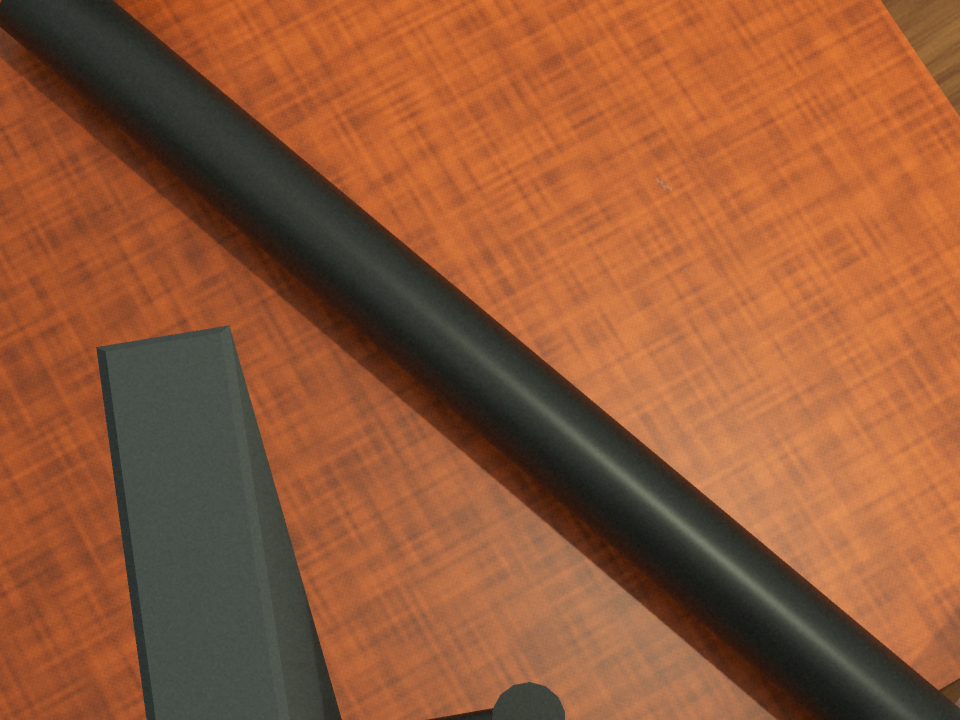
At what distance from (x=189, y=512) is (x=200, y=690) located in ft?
0.060

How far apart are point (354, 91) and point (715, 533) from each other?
157mm

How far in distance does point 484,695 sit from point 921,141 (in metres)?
0.188

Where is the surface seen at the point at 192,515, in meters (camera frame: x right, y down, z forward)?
(-0.029, 0.016, 0.242)

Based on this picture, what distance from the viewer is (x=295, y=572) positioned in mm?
341

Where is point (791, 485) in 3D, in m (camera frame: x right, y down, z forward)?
(0.079, 0.032, 0.605)

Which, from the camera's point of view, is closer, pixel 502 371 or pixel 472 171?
pixel 502 371

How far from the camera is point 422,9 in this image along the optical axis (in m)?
0.643

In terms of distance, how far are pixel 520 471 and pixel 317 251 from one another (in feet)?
0.248

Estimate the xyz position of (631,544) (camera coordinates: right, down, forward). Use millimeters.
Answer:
(37, 45, 580)

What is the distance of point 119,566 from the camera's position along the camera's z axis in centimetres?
59.7

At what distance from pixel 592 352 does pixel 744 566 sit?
7.5 centimetres

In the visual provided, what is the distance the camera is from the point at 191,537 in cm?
24.2

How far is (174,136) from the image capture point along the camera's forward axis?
0.606 m

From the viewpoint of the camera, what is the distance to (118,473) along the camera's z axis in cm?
24.4

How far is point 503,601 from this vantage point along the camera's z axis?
595 millimetres

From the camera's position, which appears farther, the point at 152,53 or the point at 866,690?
the point at 152,53

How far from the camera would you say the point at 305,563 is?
598 mm

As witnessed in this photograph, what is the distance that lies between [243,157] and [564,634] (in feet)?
0.473

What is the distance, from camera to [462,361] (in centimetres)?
58.8
